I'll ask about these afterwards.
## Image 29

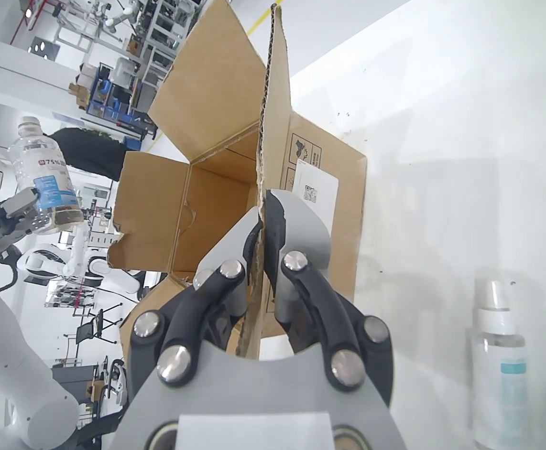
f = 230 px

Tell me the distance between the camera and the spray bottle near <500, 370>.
19.6cm, roughly.

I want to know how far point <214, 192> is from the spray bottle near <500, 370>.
It comes to 47.8cm.

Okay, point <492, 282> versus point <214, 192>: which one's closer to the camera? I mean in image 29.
Point <492, 282> is the nearer one.

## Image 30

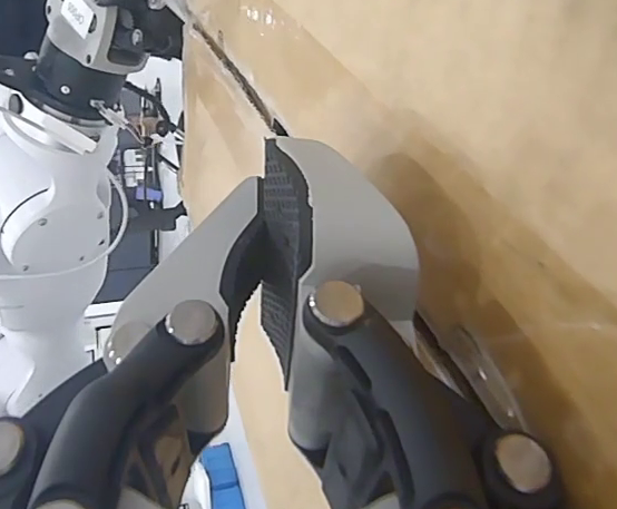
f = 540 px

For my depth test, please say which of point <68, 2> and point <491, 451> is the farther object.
Point <68, 2>, it's more distant.

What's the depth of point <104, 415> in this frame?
Close to 7.1cm.

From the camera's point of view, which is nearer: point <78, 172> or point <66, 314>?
That would be point <78, 172>.

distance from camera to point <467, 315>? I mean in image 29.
About 22.3cm from the camera.

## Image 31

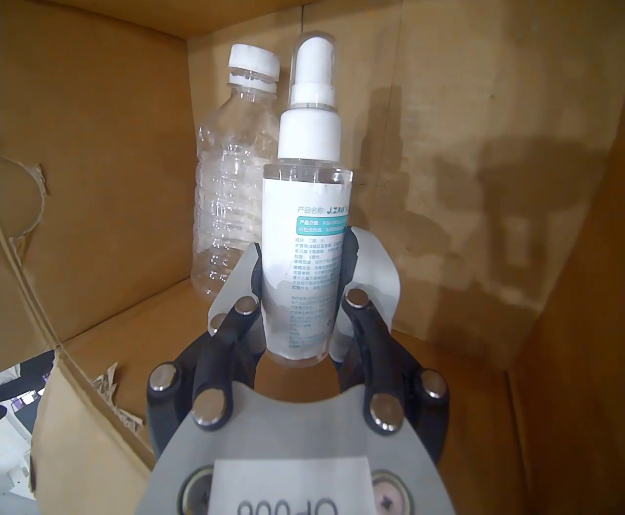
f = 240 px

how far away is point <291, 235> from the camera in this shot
Roughly 9.8cm from the viewpoint.

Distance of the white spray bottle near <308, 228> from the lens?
Looks like 9.6cm.

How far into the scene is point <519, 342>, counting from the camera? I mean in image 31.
The depth is 13.9cm.

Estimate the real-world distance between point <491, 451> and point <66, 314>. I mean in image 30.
Close to 40.8cm.

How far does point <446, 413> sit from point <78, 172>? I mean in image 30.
About 33.3cm apart.

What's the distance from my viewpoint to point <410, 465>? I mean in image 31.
It's about 5.0cm away.

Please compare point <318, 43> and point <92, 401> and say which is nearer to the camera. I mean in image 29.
Point <318, 43> is nearer the lens.

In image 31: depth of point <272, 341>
Its depth is about 11.4cm.

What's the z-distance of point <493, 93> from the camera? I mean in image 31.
About 11.0cm.

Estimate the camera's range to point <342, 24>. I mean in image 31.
Depth: 13.3cm.

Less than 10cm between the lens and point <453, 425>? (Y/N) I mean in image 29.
N

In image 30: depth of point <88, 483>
The depth is 6.4cm.

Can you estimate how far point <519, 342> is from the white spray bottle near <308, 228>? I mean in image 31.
They're about 16.0cm apart.

